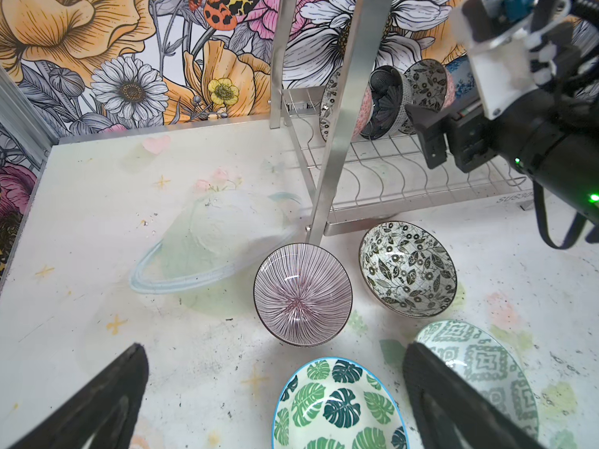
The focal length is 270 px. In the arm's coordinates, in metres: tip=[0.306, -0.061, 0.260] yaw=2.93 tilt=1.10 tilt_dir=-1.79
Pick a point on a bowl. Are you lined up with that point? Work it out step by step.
Bowl: pixel (406, 263)
Where the gripper would land if lowered straight down: (272, 401)
Gap right in the image ≈ 0.188 m
Gap up in the image ≈ 0.148 m
Image right, in the arm's axes = (cos(yaw), sin(yaw)) = (cos(2.93), sin(2.93)) = (-0.978, 0.210)
Image up, in the arm's axes = (-sin(yaw), cos(yaw)) = (-0.210, -0.978)
Move = gap right × image right + gap up × image up = 0.188 × (-0.978, 0.210) + 0.148 × (-0.210, -0.978) = (-0.215, -0.105) m
Target = tip + move = (0.306, -0.061) + (-0.215, -0.105) = (0.091, -0.166) m
Length of the move = √((-0.215)² + (-0.105)²) = 0.239 m
Lined up (within 0.02 m)? 0.239 ≥ 0.02, so no
